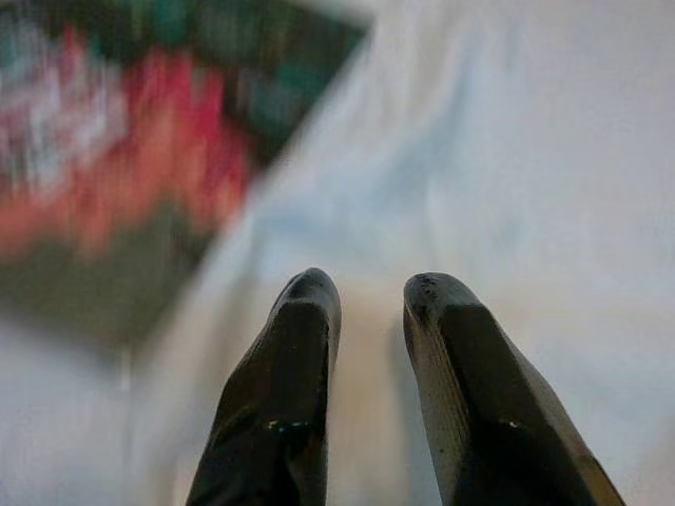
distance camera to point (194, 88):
171 mm.
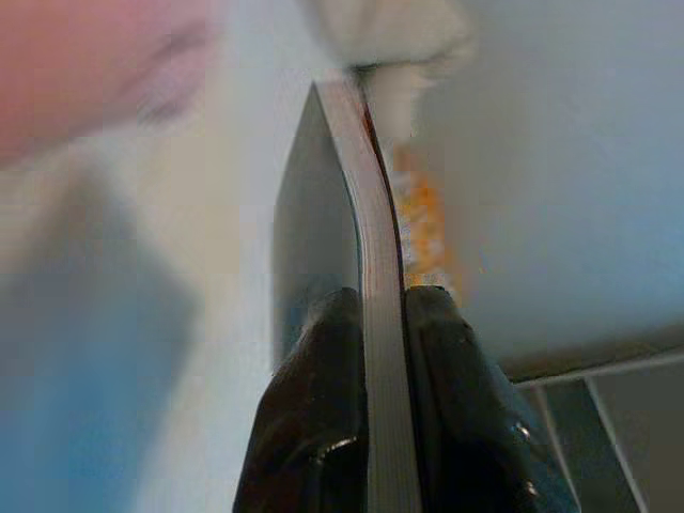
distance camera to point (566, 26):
902 mm.
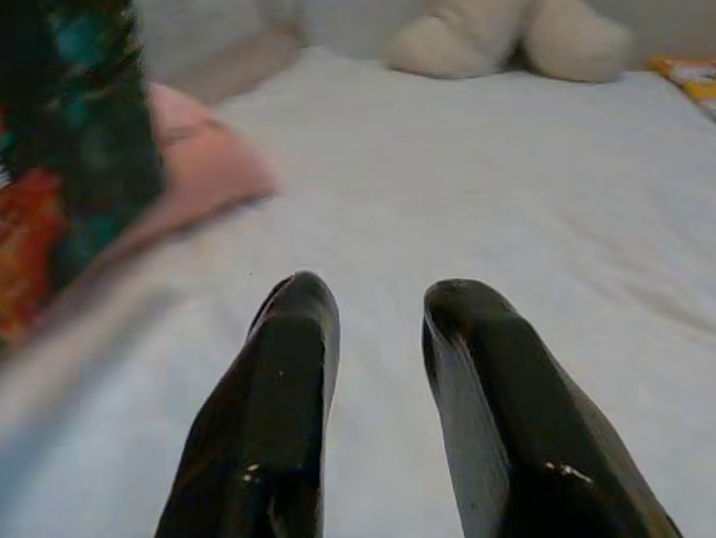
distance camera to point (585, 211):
579 mm.
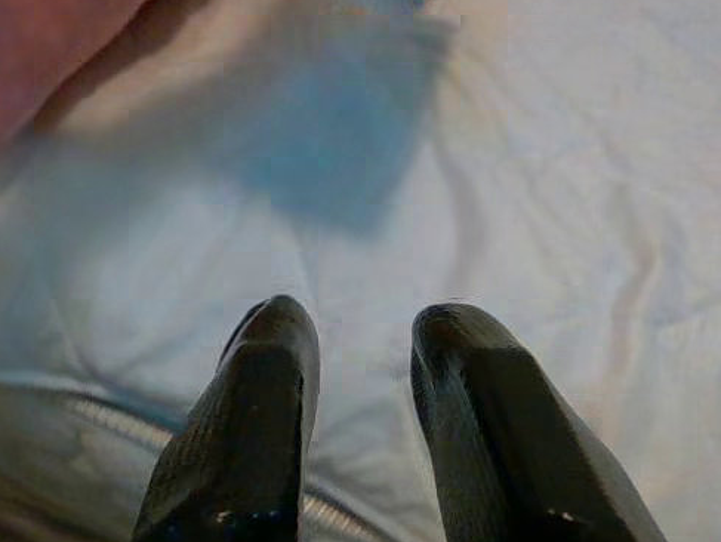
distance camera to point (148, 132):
299 mm.
